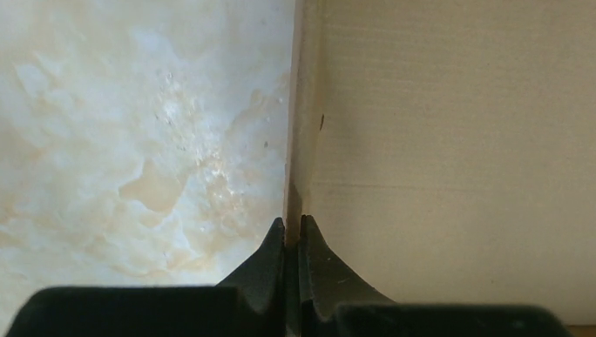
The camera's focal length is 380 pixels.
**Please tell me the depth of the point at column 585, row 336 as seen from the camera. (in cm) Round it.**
approximately 22 cm

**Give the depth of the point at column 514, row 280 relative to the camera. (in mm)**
approximately 216 mm

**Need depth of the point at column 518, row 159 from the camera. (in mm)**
approximately 184 mm

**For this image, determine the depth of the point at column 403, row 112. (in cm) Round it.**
approximately 17 cm

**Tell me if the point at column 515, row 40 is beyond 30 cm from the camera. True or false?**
false

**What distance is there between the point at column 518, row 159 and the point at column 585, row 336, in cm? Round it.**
approximately 13 cm

